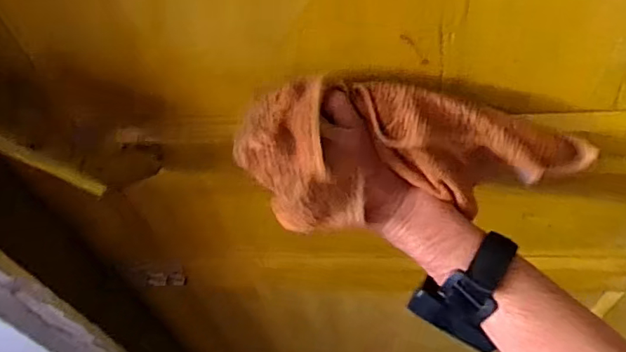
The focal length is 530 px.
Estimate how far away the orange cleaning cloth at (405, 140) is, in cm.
37.7
